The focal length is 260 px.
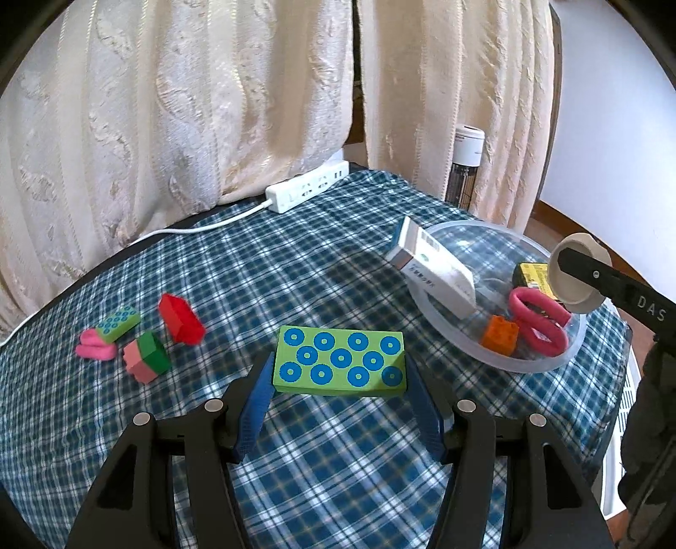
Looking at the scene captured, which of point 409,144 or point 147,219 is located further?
point 409,144

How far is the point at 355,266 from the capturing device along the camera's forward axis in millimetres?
305

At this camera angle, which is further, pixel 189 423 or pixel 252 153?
pixel 252 153

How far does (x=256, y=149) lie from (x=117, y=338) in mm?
392

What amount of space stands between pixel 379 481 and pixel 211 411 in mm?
139

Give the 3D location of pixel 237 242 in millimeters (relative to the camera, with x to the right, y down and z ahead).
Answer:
(-151, -64, 360)

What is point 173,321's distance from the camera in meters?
0.215

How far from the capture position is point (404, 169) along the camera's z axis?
0.580 meters

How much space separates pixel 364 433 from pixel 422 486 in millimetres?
61

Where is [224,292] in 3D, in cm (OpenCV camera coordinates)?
(-13.5, 0.8, 28.5)

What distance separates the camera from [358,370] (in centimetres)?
11.0

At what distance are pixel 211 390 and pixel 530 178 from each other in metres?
1.520

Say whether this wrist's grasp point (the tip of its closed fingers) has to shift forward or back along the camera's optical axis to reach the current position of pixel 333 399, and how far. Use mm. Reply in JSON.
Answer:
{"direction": "forward", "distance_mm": 63}

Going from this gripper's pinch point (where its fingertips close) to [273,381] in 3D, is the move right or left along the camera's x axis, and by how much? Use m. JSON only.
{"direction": "left", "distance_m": 0.028}

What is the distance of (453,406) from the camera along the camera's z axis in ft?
0.244

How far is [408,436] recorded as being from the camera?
165mm

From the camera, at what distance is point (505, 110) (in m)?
0.679

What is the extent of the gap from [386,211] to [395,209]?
0.054ft

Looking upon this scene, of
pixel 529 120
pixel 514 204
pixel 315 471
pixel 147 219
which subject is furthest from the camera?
pixel 514 204

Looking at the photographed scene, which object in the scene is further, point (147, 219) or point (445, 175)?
point (445, 175)

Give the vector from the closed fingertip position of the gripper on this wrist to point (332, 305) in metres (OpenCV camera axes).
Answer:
(-0.006, -0.015, 0.133)

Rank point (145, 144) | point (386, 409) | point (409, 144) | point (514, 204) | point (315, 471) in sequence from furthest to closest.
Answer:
point (514, 204)
point (409, 144)
point (145, 144)
point (386, 409)
point (315, 471)

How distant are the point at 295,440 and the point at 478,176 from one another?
37.01 inches

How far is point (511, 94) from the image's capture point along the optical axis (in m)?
0.637

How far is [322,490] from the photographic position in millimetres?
140

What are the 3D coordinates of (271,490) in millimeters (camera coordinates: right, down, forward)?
(-48, 146, 138)

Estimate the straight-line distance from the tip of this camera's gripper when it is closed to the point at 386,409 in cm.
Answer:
8.9
